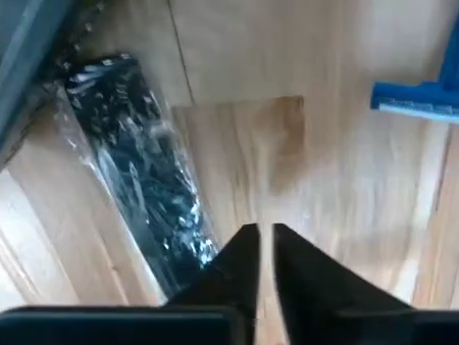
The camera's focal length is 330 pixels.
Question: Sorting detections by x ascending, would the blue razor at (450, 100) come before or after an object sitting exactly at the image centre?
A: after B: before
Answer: A

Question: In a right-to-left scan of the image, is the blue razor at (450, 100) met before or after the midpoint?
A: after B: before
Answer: B

